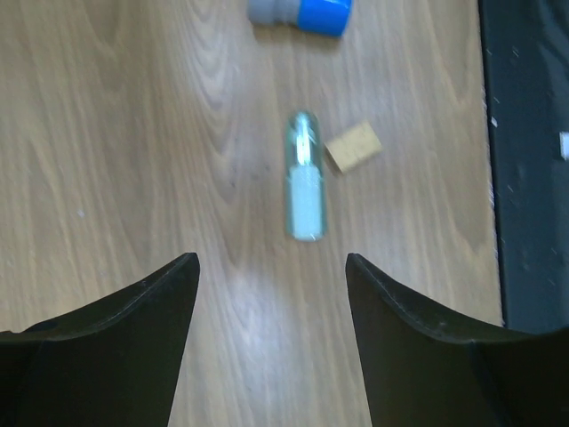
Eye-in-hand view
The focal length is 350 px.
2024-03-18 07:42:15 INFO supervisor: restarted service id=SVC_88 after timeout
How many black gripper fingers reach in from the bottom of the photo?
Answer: Two
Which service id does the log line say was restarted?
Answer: SVC_88
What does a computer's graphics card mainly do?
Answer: It produces the images that are shown on the screen.
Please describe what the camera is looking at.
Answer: The camera looks down at a wooden surface with a shiny green-blue cylindrical object, a small tan block and, at the top edge, part of a blue cylindrical object. Two black gripper fingers come in from the bottom, and there is a dark area along the right side.
Please estimate how far the tube located at (305, 182) lies ahead of the gripper tips along its pointing axis. Measure in centimetres.
Answer: Approximately 8.5 centimeters.
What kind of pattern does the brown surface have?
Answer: Wood grain
